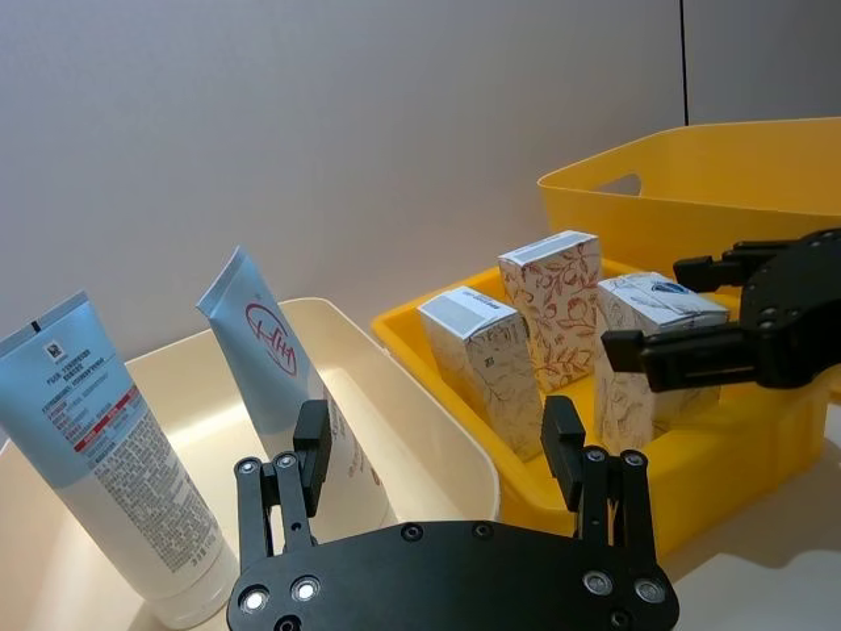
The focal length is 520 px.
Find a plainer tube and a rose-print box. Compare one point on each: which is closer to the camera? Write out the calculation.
Plainer tube: pixel (74, 410), depth ≈ 22.5 cm
Rose-print box: pixel (549, 276), depth ≈ 34.4 cm
Comparison: 22.5 < 34.4
Closer to the camera: plainer tube
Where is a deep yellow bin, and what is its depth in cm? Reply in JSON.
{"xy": [723, 456], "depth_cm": 21.6}
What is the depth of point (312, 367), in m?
0.265
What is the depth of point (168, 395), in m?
0.445
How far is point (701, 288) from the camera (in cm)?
27.2
